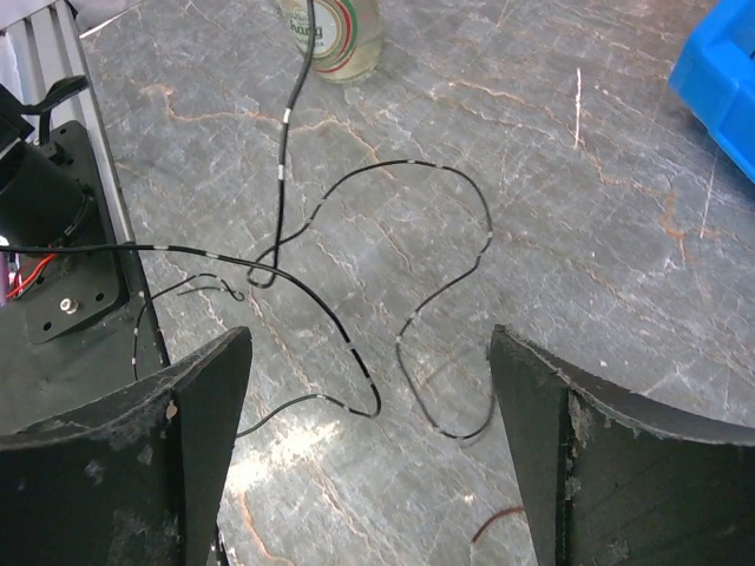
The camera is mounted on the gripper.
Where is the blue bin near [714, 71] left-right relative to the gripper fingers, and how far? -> right: 17.6 cm
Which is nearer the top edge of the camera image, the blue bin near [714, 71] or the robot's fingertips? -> the blue bin near [714, 71]
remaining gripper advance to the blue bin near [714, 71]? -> 14.7 cm
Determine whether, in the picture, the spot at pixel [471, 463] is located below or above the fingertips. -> below
